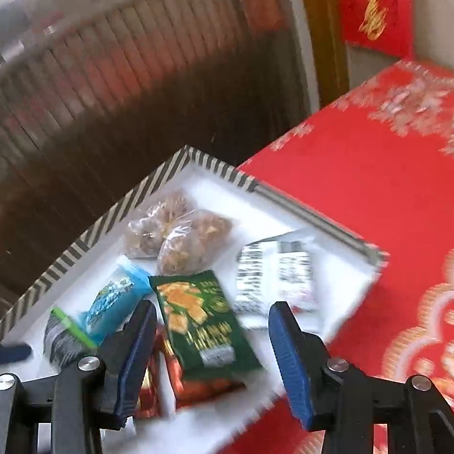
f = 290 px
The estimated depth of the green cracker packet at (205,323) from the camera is 7.4 inches.
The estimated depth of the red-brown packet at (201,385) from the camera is 6.7 inches.
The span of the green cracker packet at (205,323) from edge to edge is 1.9 inches.
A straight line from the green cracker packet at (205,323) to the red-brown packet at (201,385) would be 1.6 inches long.
